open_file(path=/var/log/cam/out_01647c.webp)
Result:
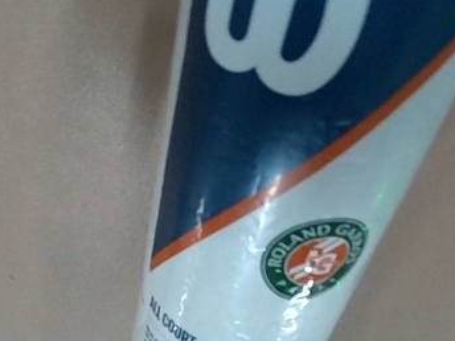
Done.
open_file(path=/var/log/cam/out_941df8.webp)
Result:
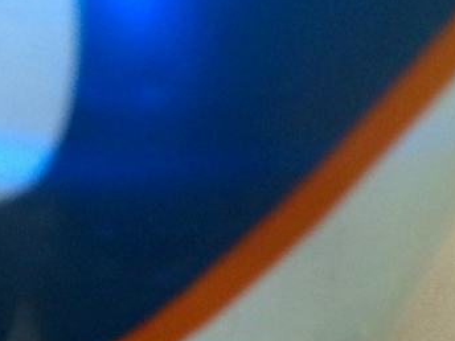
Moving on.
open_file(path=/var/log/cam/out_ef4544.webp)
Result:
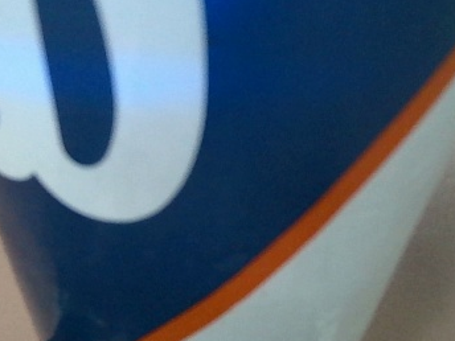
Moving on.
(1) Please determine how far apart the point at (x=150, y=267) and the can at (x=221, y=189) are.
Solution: About 1.6 centimetres
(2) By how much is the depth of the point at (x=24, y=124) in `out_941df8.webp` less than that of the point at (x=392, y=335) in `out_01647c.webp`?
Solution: 13.6 centimetres
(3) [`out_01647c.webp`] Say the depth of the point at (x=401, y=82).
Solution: About 10.7 centimetres
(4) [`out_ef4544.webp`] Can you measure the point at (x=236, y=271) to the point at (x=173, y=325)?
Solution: About 1.5 centimetres
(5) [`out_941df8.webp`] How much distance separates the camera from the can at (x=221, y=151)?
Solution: About 11.6 centimetres
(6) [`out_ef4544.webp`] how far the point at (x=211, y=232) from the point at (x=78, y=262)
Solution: About 1.9 centimetres
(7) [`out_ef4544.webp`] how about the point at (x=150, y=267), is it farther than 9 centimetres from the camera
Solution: Nope
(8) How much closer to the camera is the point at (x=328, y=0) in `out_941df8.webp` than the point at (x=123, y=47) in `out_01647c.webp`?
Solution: 7.7 centimetres
